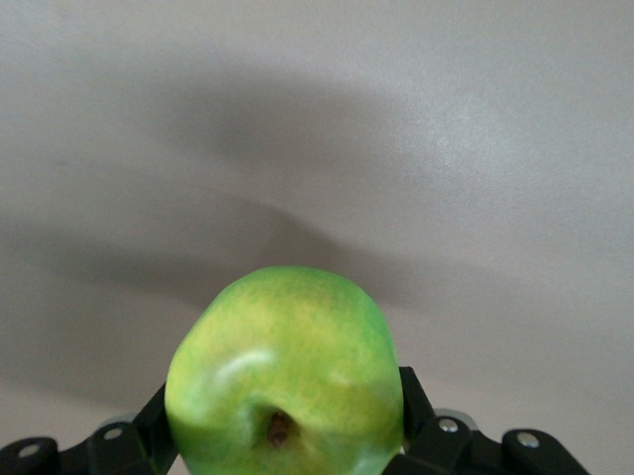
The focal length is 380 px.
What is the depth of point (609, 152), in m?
0.20
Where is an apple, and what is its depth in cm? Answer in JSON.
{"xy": [282, 386], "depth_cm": 10.5}
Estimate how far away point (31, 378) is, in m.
0.27
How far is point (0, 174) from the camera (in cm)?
22.7
